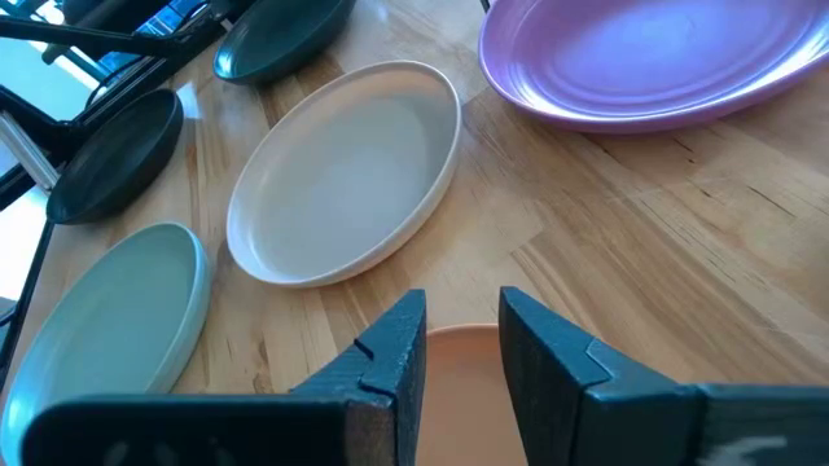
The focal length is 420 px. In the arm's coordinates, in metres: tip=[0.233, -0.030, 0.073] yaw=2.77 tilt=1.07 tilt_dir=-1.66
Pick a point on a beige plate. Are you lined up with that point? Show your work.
Beige plate: pixel (470, 438)
Going straight down, the gripper lands at: (545, 391)
Error right in the image ≈ -0.034 m
Error up in the image ≈ -0.014 m
Image right, in the arm's axes = (cos(yaw), sin(yaw)) = (cos(2.77), sin(2.77)) = (-0.932, 0.363)
Image up, in the arm's axes = (-sin(yaw), cos(yaw)) = (-0.363, -0.932)
Move = error right × image right + error up × image up = -0.034 × (-0.932, 0.363) + (-0.014) × (-0.363, -0.932) = (0.037, 0.001) m
Target = tip + move = (0.233, -0.030) + (0.037, 0.001) = (0.270, -0.029) m
Length of the move = √(0.037² + 0.001²) = 0.037 m
Lined up (within 0.02 m)? 0.037 ≥ 0.02, so no
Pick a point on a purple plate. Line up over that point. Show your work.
Purple plate: pixel (612, 65)
Going straight down, the gripper lands at: (545, 391)
Error right in the image ≈ 0.070 m
Error up in the image ≈ 0.169 m
Image right, in the arm's axes = (cos(yaw), sin(yaw)) = (cos(2.77), sin(2.77)) = (-0.932, 0.363)
Image up, in the arm's axes = (-sin(yaw), cos(yaw)) = (-0.363, -0.932)
Move = error right × image right + error up × image up = 0.070 × (-0.932, 0.363) + 0.169 × (-0.363, -0.932) = (-0.127, -0.132) m
Target = tip + move = (0.233, -0.030) + (-0.127, -0.132) = (0.106, -0.162) m
Length of the move = √((-0.127)² + (-0.132)²) = 0.183 m
Already lined up (within 0.02 m)? 0.183 ≥ 0.02, so no
